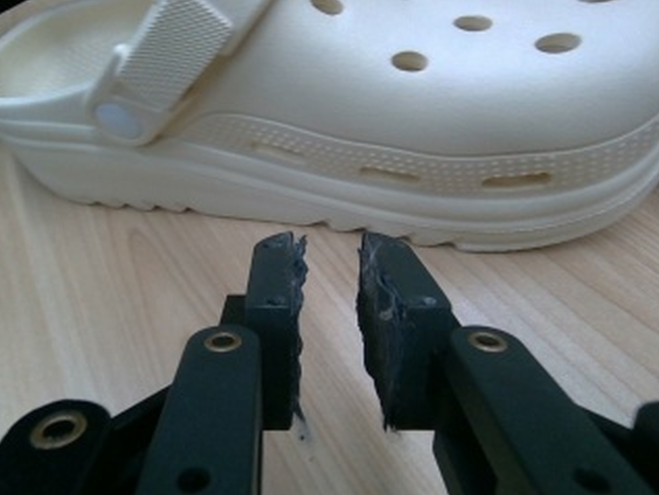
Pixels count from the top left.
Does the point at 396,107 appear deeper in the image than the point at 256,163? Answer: No
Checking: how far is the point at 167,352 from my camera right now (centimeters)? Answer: 15.7 cm
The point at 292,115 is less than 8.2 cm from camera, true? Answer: No
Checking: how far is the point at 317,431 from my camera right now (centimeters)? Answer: 13.8 cm
